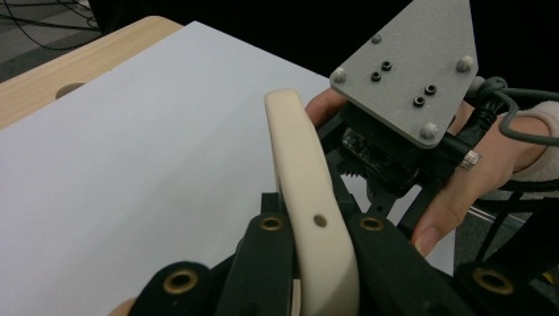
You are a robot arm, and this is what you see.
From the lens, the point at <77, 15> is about 159.1 cm away.
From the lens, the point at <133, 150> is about 32.6 cm away.
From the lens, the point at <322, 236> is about 7.2 cm away.
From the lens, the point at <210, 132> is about 36.6 cm away.
